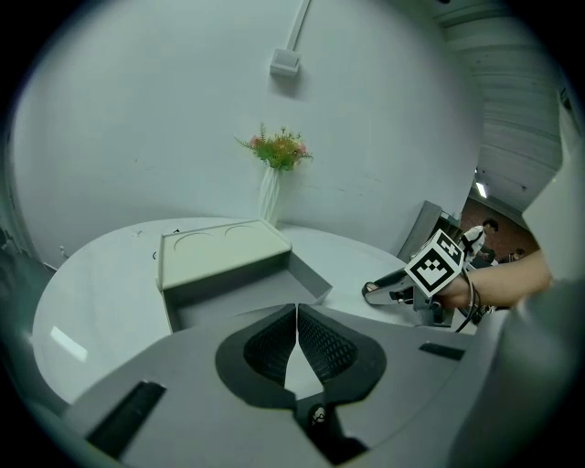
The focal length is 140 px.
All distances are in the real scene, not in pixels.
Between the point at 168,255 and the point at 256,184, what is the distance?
366mm

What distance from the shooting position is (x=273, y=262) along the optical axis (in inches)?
11.17

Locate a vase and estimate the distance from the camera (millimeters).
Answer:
[267,196], 399 millimeters

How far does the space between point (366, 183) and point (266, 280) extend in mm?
573

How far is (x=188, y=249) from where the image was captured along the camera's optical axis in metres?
0.21

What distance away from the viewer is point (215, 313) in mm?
192

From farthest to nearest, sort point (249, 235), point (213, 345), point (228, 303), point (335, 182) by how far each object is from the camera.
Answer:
point (335, 182)
point (249, 235)
point (228, 303)
point (213, 345)

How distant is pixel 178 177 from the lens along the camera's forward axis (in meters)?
0.38

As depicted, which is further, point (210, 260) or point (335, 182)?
point (335, 182)

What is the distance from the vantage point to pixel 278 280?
28.6 centimetres

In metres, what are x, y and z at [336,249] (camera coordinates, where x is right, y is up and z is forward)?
(0.145, -0.050, 0.472)

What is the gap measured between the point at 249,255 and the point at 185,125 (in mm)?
489

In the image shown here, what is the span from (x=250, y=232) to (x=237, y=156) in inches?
11.49

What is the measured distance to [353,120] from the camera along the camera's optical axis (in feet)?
1.36

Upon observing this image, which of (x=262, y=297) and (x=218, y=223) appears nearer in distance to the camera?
(x=262, y=297)

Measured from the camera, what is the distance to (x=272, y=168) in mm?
369

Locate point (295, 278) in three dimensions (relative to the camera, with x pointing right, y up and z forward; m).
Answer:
(0.000, -0.095, 0.298)

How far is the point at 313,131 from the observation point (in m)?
0.41
